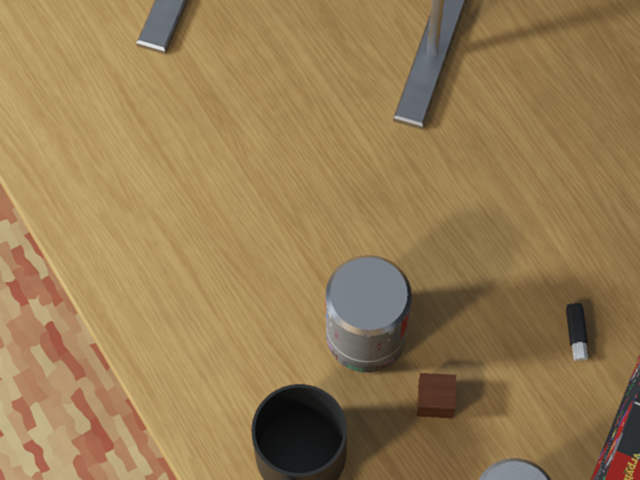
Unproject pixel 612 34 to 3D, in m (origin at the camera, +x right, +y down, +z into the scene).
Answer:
(0.290, -0.204, 1.584)

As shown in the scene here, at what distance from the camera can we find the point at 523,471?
4.232ft

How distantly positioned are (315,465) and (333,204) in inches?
10.05

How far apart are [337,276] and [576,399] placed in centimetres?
25.4

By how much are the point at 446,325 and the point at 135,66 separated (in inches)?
15.89

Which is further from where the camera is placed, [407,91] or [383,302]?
[407,91]

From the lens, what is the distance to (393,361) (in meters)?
1.444

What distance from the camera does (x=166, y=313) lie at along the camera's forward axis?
147.5 cm

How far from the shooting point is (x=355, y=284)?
136.6 cm

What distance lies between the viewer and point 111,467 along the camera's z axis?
212.1 cm

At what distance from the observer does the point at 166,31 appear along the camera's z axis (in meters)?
1.576

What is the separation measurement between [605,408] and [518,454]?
0.298ft

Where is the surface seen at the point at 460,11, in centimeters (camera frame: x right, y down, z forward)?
(13.9, -22.7, 158.2)

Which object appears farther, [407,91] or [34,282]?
[34,282]

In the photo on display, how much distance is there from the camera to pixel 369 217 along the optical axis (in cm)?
151.0

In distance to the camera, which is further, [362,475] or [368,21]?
[368,21]

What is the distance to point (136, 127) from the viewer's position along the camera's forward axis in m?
1.549
